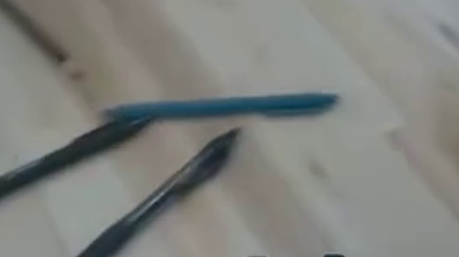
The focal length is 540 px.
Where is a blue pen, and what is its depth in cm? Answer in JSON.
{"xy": [296, 104], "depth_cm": 33.5}
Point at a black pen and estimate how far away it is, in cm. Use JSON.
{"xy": [207, 162], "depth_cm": 30.9}
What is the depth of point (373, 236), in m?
0.303
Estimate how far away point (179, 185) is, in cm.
30.2
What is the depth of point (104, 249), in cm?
27.6
